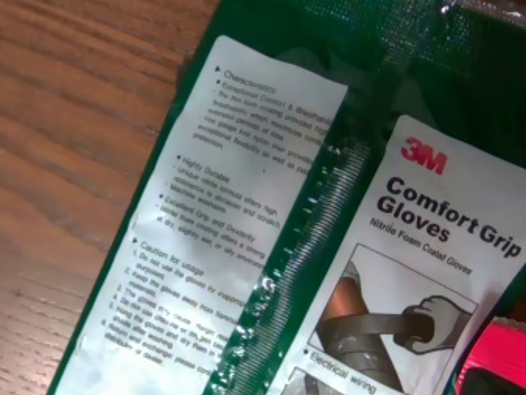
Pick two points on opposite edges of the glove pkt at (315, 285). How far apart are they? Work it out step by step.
True size ≈ 12.6 cm
Edge pixels: (131, 205), (469, 352)
Size in pixels = √((469 − 131)² + (352 − 205)²) = 369 px
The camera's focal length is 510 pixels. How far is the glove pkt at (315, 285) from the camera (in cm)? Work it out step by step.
Depth = focal length × true size / size in pixels = 510 × 12.6 / 369 = 17.4 cm
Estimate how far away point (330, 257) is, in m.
0.168
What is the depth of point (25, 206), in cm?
19.6
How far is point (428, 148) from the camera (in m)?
0.164
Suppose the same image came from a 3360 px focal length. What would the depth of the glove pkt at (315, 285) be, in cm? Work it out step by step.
Depth = focal length × true size / size in pixels = 3360 × 12.6 / 369 = 114.7 cm
